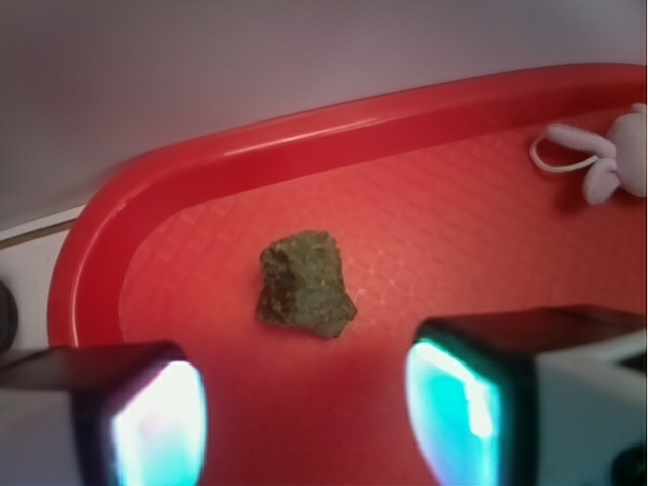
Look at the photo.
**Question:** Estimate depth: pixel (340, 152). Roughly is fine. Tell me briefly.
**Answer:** Looks like 131 millimetres.

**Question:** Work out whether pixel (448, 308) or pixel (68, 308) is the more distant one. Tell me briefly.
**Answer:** Pixel (448, 308), I'd say.

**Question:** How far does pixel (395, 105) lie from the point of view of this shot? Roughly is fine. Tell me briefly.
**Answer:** 128 millimetres from the camera.

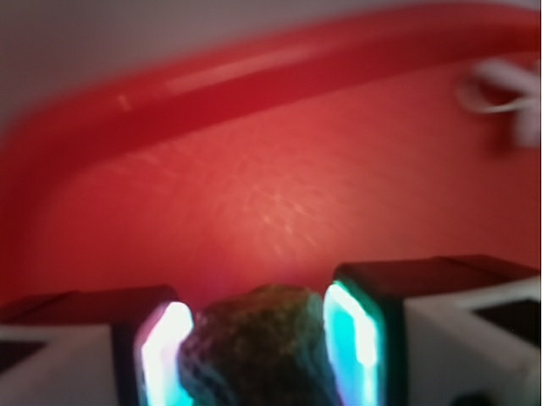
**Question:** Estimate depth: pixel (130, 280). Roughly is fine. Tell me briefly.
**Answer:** Looks like 98 millimetres.

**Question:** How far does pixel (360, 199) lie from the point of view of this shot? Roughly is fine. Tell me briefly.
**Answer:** 107 millimetres from the camera.

